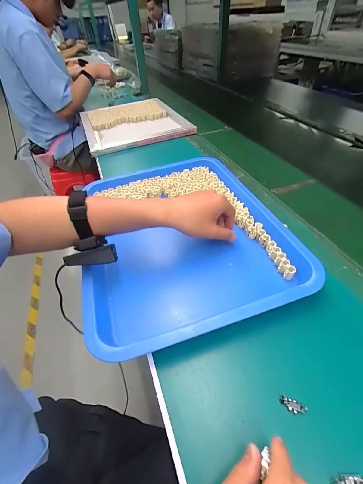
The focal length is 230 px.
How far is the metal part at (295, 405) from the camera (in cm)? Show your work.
Edge pixels: (279, 397), (307, 411)
Actual span ≈ 3.4 cm
Apparent span = √((307 - 279)² + (411 - 397)²) = 31 px
Depth = focal length × actual span / apparent span = 230 × 3.4 / 31 = 25.2 cm
